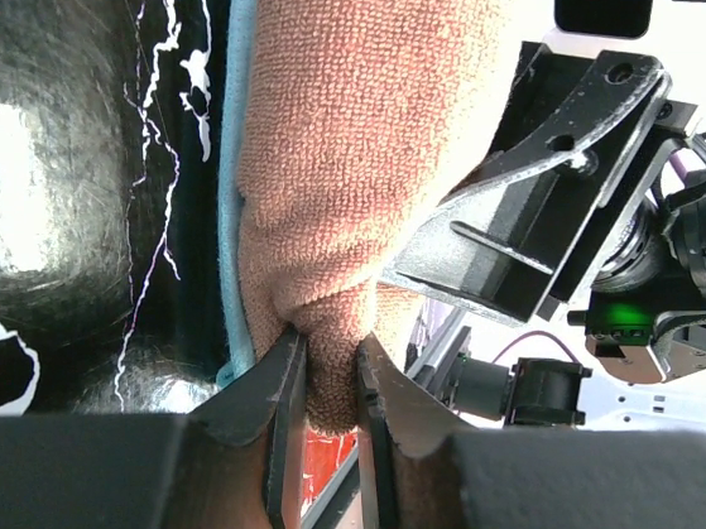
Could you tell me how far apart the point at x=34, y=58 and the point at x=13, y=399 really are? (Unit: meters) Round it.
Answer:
0.06m
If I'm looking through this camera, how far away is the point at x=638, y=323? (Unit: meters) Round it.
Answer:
0.26m
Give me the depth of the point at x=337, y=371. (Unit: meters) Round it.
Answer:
0.13m
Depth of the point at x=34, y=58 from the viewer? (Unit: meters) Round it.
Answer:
0.08m
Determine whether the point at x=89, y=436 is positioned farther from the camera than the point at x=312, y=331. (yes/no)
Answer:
No
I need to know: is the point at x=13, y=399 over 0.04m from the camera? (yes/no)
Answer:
Yes
